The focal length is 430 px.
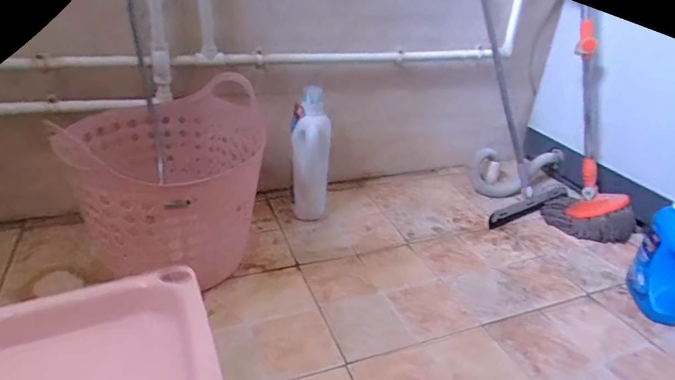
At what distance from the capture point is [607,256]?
110.0 centimetres

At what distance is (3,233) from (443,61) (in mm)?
1147

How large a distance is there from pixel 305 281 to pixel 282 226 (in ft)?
0.708

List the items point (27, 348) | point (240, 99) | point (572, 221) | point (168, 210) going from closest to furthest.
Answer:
1. point (27, 348)
2. point (168, 210)
3. point (240, 99)
4. point (572, 221)

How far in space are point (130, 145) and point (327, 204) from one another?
1.648 ft

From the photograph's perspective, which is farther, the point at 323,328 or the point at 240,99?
the point at 240,99

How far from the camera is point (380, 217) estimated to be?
3.932 ft

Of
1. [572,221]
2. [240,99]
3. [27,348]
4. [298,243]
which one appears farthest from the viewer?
[572,221]

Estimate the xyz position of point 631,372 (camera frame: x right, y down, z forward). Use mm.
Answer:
(529, 328, 769)

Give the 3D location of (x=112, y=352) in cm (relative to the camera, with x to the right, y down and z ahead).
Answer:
(-19.6, 14.1, 37.1)

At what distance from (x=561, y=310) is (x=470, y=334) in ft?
0.741

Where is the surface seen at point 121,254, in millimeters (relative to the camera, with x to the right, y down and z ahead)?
(-393, 117, 774)

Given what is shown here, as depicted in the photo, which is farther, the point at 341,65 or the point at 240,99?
the point at 341,65

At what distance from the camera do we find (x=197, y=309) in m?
0.364

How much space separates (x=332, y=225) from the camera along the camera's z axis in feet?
3.681

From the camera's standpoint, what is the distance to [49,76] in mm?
872

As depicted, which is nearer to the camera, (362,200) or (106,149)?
(106,149)

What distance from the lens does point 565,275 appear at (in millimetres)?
1014

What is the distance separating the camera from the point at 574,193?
49.53 inches

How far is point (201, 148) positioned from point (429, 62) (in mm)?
626

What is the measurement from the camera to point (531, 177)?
1.372m

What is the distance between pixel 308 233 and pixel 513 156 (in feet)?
2.658

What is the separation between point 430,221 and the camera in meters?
1.206
